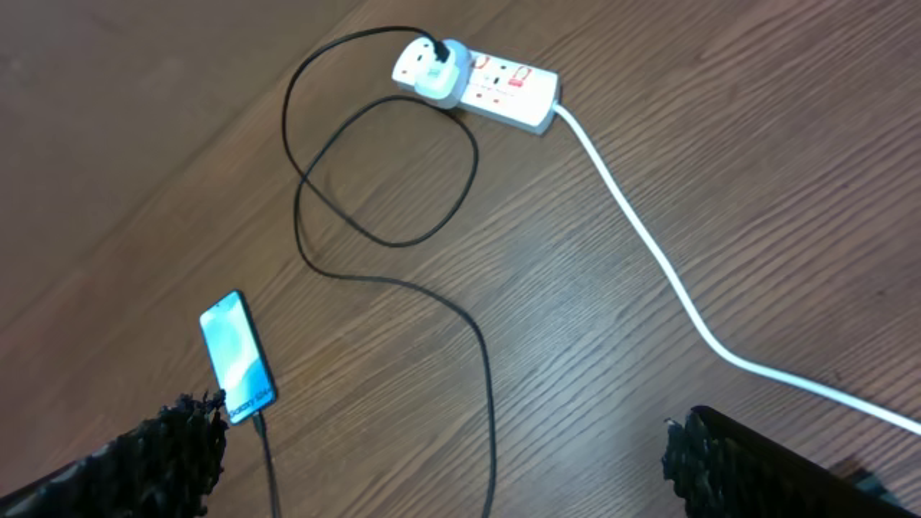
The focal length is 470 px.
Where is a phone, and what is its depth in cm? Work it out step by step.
Pixel: (228, 330)
Edge pixels: (218, 301), (255, 412)
Span in the image = sqrt((255 - 218)^2 + (412 - 301)^2) = 117 px
Real span ≈ 15.5 cm
Depth = focal length * real span / span in the image = 470 * 15.5 / 117 = 62.3 cm
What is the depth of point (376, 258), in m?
0.555
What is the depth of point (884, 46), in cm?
41.5
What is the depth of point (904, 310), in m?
0.373
